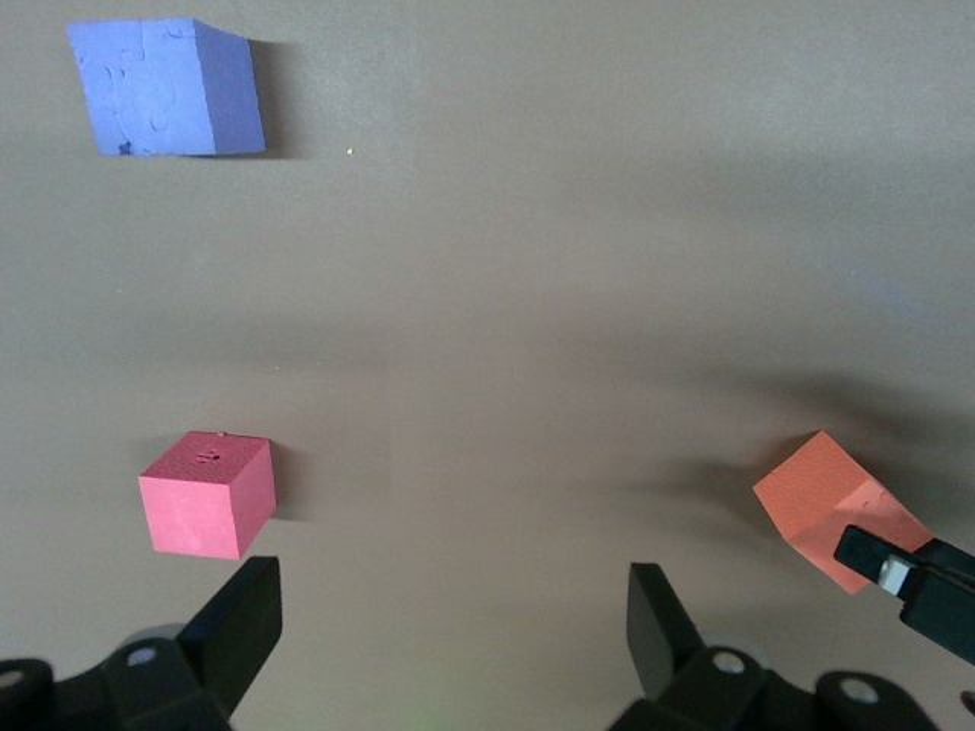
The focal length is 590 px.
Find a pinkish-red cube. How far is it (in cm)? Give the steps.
Location: (209, 494)
Edges: (141, 487), (274, 501)
Apparent size = √((274 − 141)² + (501 − 487)²) = 134 px
Real size ≈ 8.7 cm
Depth = focal length × real size ÷ apparent size = 590 × 8.7 ÷ 134 = 38.3 cm
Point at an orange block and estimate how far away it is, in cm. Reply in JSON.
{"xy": [831, 503], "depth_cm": 33.9}
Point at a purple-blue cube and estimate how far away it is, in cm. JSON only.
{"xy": [160, 87], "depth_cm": 28.1}
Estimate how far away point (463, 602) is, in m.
0.462
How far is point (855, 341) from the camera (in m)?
0.361
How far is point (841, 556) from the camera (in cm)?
32.6
